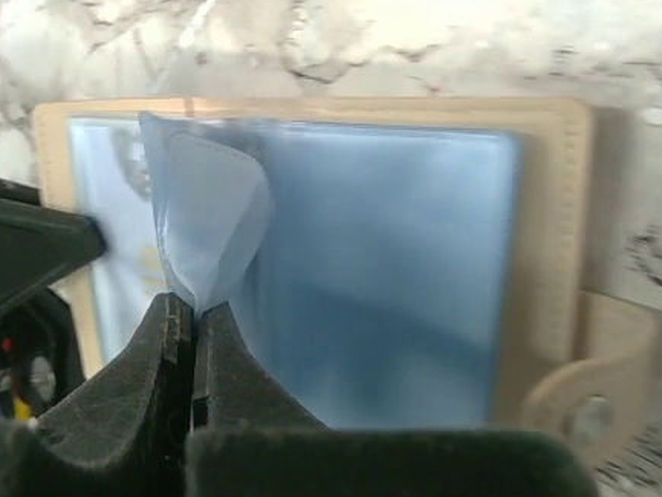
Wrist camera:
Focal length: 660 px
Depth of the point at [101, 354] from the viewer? 220 millimetres
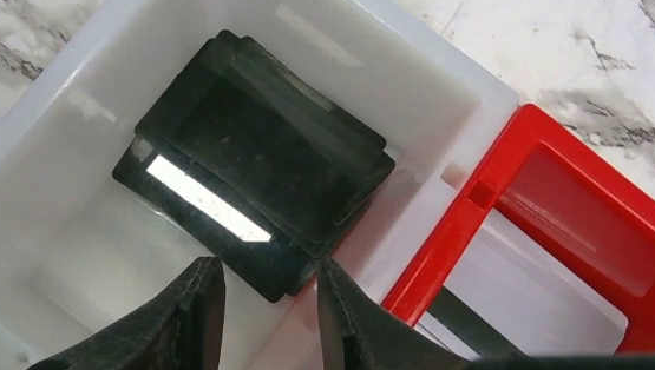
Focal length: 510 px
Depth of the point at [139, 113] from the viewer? 199 millimetres
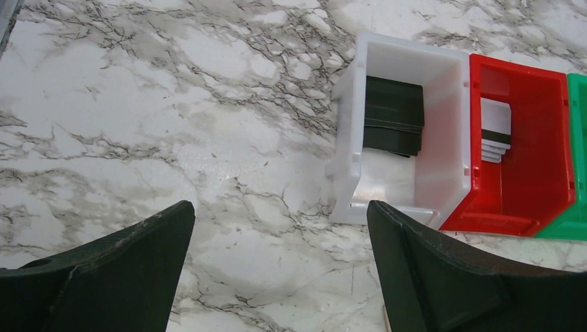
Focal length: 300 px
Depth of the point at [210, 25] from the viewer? 335 millimetres
